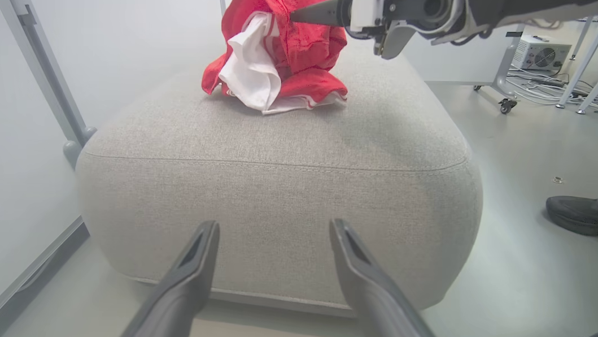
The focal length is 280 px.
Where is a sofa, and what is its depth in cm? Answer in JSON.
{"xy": [279, 206], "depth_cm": 32.0}
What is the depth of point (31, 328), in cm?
52.7
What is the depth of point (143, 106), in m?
0.421
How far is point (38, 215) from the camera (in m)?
0.569
